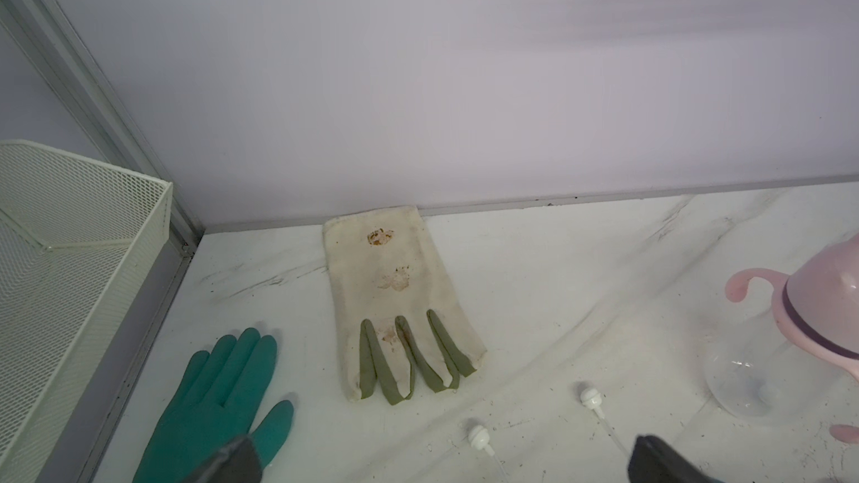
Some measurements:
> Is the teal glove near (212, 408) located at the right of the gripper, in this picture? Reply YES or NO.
NO
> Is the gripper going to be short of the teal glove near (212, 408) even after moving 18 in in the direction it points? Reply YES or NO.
NO
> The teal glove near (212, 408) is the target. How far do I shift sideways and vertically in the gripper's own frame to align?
left: 8.6 in, then down: 7.6 in
